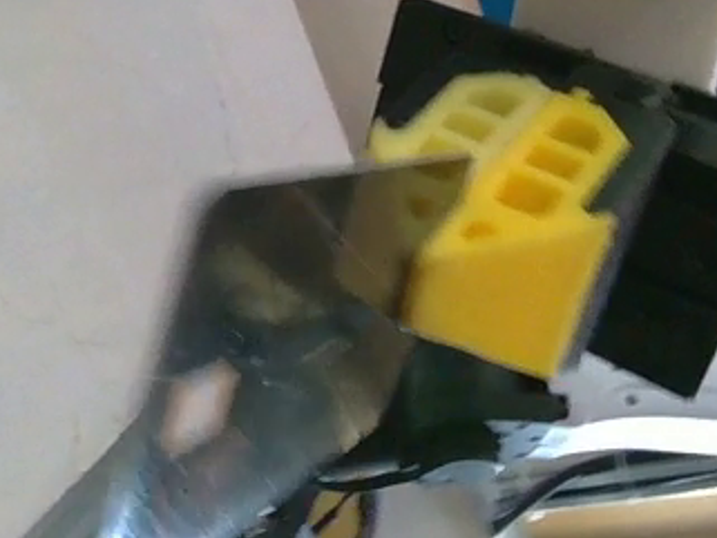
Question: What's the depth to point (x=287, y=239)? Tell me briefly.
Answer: 10.4cm from the camera.

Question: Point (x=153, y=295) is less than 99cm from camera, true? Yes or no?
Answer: Yes

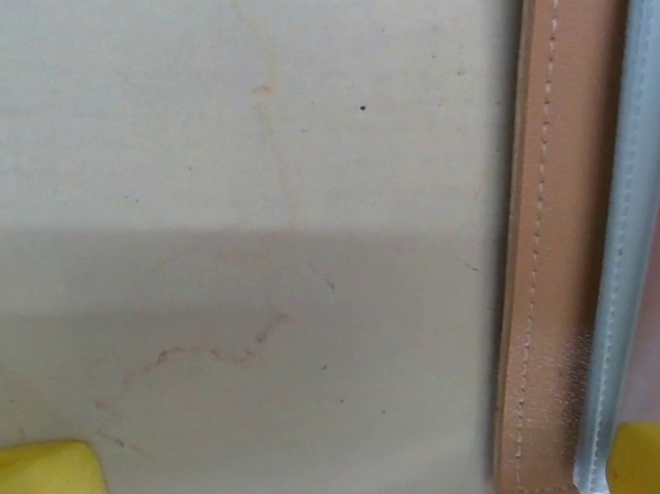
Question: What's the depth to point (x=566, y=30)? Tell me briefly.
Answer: 7.7cm from the camera.

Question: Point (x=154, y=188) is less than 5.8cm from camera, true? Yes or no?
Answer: No

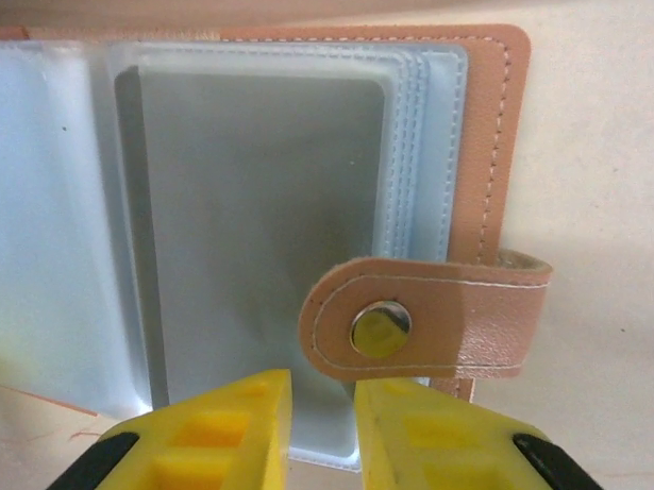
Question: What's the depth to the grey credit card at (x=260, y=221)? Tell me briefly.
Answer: 8.5cm from the camera.

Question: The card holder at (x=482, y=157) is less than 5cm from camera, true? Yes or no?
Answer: No

